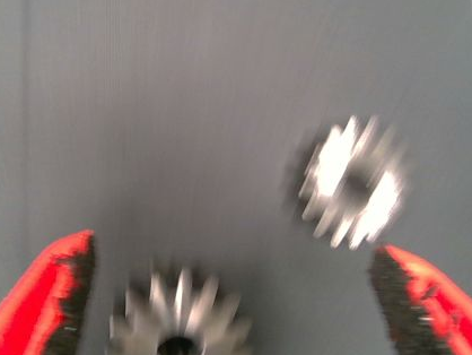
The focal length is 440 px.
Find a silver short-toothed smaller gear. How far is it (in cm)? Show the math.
Position in the image: (355, 187)
Edges: (314, 155), (395, 213)
Span in the image = √((395 − 314)² + (213 − 155)²) = 100 px
Actual span ≈ 4.0 cm
Distance = focal length × actual span ÷ span in the image = 440 × 4.0 ÷ 100 = 17.6 cm
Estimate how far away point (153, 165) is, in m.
0.186
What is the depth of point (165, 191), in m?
0.186
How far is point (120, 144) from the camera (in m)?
0.184
